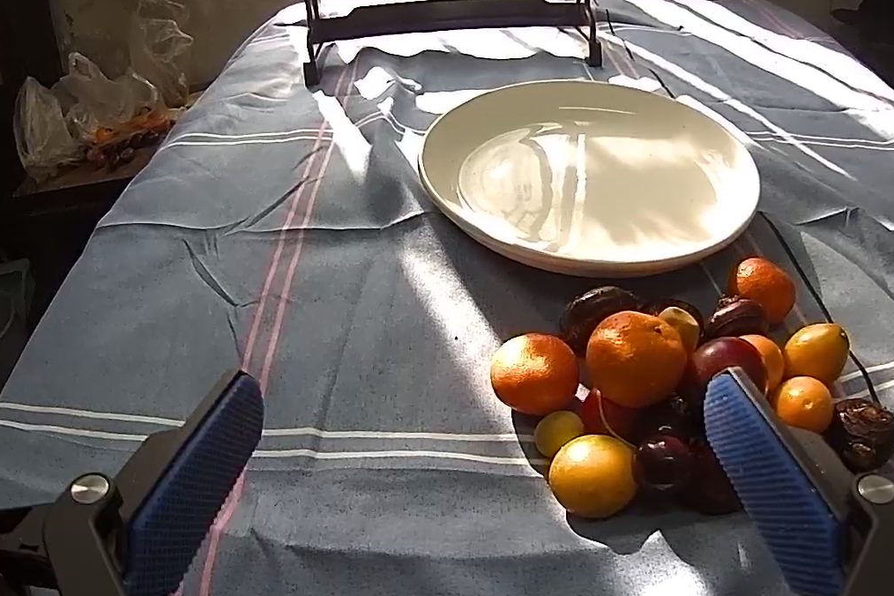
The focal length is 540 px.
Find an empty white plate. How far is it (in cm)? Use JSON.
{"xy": [589, 188], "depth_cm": 40.7}
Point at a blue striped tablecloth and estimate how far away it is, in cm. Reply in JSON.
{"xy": [330, 317], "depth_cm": 31.6}
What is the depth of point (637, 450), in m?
0.203
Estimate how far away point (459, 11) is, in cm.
64.5
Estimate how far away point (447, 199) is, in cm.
37.1
